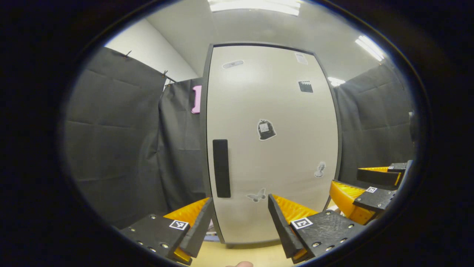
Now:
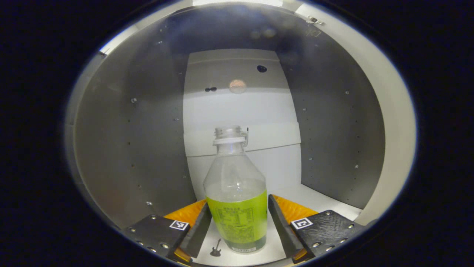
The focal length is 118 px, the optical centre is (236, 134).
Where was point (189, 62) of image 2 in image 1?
hidden
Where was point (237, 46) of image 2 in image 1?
hidden
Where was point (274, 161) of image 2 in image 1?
hidden
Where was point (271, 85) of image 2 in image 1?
hidden
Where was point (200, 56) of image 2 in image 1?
hidden
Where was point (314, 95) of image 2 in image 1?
hidden
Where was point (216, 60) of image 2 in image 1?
hidden
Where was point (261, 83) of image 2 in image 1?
hidden
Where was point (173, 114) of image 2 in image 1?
hidden
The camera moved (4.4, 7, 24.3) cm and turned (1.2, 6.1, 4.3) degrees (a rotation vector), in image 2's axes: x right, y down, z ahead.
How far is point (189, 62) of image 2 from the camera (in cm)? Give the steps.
Match in image 1: hidden, so can't triangulate
Depth ≈ 37.4 cm
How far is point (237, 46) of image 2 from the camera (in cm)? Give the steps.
Match in image 1: hidden, so can't triangulate
Depth ≈ 37.9 cm
